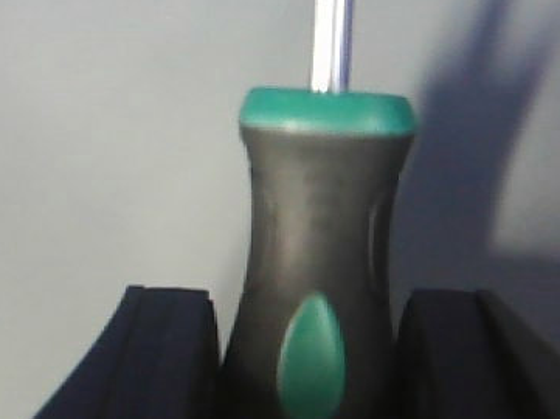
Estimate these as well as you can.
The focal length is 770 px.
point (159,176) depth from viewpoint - 180 mm
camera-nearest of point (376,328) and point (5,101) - Point (376,328)
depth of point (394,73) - 173 mm
